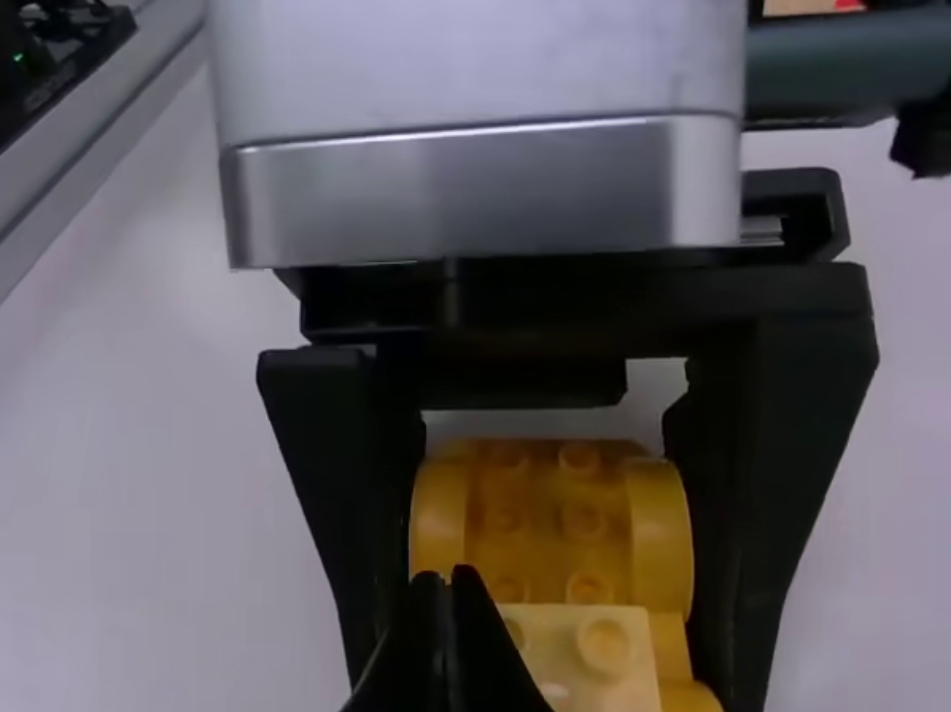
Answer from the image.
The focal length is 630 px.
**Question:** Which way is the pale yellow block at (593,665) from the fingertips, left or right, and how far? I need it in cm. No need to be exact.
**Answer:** right 2

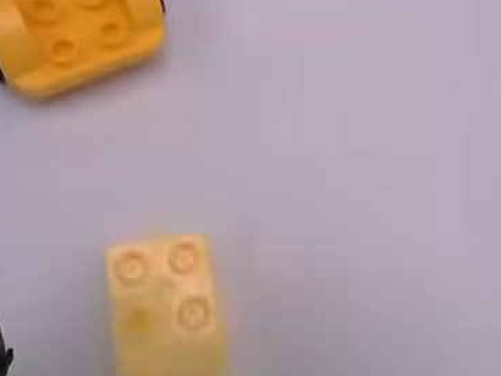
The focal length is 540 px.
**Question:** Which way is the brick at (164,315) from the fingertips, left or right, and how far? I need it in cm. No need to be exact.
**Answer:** left 3

